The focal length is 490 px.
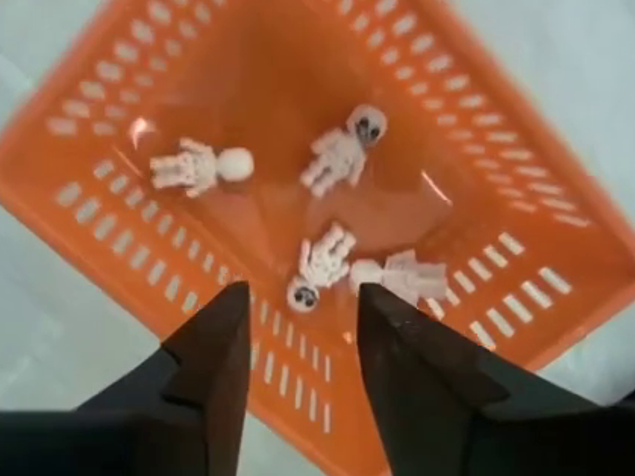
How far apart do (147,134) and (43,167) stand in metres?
0.045

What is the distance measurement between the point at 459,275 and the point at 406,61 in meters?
0.081

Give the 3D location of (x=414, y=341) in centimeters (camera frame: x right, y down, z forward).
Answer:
(1.5, 1.6, 8.1)

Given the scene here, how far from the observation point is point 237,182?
18.0 cm

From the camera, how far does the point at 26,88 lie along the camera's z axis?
0.548ft

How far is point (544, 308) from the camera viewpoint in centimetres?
16.0

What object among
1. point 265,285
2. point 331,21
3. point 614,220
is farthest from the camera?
point 265,285

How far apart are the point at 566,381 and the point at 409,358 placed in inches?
6.86

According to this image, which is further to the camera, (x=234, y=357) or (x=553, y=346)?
(x=553, y=346)

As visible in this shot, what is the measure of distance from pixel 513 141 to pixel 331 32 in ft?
0.224

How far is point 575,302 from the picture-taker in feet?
0.508

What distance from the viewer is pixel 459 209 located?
191 millimetres

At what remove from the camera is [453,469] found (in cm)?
7.0

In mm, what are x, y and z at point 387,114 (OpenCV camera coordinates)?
(24, -43, 176)

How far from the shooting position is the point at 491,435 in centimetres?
6.1

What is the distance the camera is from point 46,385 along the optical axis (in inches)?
8.11

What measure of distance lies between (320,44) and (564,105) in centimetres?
9.1

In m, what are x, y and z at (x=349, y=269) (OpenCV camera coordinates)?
(0.011, 0.012, 0.189)

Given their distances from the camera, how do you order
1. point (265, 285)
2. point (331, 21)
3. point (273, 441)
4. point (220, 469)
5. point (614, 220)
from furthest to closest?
point (273, 441), point (265, 285), point (331, 21), point (614, 220), point (220, 469)

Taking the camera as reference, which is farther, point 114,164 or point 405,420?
point 114,164

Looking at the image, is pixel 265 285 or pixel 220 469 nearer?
pixel 220 469

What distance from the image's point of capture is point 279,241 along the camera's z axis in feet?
0.619

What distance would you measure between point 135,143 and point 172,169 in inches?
0.67
